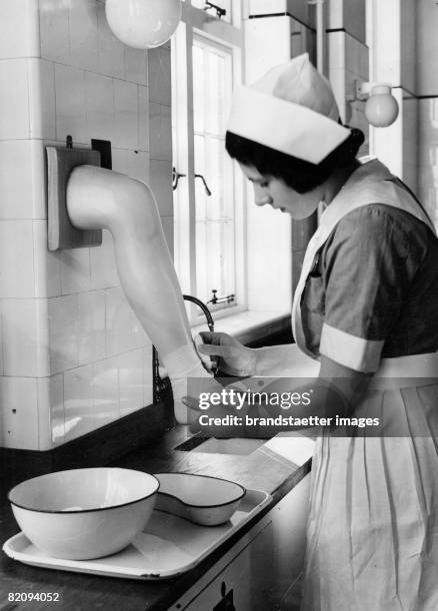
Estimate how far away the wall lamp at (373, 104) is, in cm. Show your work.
Opposite edges: (348, 103), (398, 103)
Actual size: about 16.8 cm
Size in pixels = 398 - 348 = 50 px
Focal length: about 870 px
Distance = focal length * actual size / size in pixels = 870 * 16.8 / 50 = 292.3 cm
